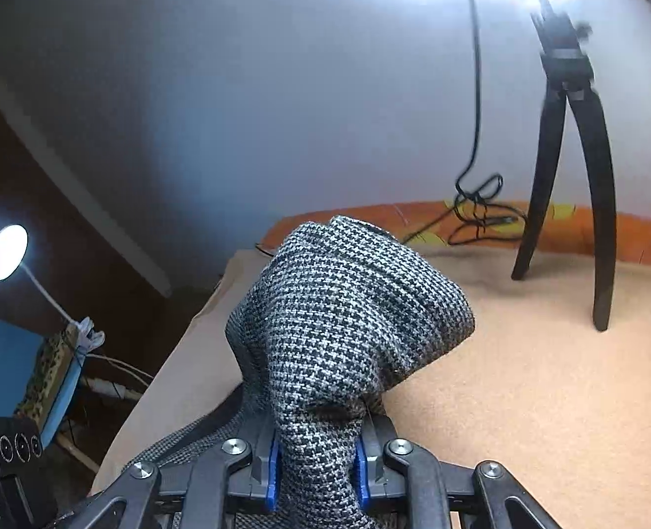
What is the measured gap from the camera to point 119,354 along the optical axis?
1205 millimetres

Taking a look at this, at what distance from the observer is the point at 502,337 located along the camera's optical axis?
19.2 cm

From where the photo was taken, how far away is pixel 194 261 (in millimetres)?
1029

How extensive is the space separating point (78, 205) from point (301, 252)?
165.3 cm

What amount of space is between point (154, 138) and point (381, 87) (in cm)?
51.4

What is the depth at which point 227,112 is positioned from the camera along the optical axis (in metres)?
0.404

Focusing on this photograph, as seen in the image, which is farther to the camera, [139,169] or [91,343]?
[139,169]

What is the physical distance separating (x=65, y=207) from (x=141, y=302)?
676 mm

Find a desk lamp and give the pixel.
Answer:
[6,253]

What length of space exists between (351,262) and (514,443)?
155 mm

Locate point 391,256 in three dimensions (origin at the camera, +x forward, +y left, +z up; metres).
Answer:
(0.096, -0.021, 0.003)

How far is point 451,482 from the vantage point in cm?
6.1

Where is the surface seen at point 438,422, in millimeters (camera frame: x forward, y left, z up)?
(172, -76, -100)

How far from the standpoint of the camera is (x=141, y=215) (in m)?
0.970

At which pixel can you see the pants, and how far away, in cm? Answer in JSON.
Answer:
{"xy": [348, 312], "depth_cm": 8.4}

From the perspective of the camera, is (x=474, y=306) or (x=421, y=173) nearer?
(x=474, y=306)

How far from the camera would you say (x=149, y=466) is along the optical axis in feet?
0.193

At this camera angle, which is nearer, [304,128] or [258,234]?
[304,128]

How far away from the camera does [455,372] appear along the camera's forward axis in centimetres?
19.1
